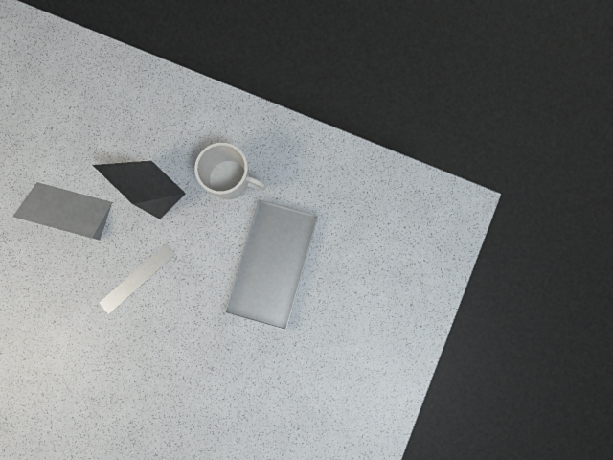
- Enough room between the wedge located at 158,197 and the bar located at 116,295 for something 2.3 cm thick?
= Yep.
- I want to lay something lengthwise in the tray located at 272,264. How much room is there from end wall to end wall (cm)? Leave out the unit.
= 22.1
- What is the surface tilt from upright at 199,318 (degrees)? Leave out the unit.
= 90
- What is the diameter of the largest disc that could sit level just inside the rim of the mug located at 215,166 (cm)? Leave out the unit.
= 8.6
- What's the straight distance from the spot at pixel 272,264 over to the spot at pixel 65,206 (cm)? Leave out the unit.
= 41.7
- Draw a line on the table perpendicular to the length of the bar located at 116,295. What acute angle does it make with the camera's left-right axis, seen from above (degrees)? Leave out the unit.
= 51
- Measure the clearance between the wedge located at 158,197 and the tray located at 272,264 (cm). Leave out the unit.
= 14.4
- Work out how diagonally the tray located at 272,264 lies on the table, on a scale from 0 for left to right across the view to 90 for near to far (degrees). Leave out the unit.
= 74
